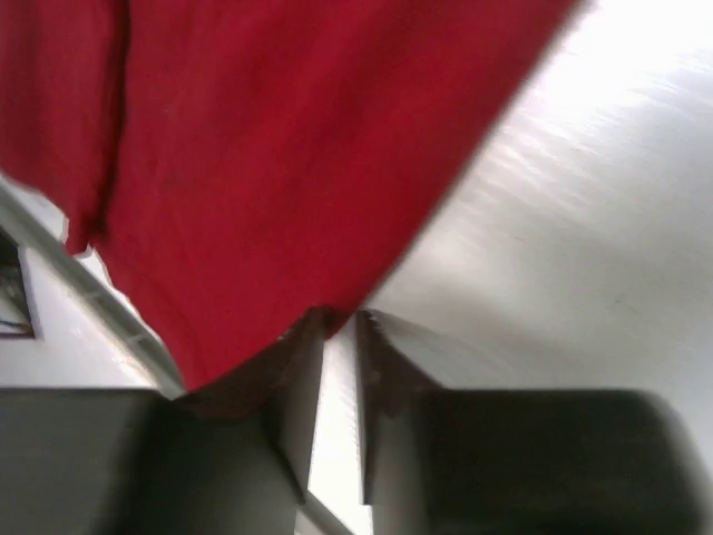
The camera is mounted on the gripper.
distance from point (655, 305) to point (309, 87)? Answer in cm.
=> approximately 10.8 centimeters
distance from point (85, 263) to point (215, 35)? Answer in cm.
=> approximately 22.4 centimeters
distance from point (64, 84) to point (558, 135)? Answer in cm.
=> approximately 23.9 centimeters
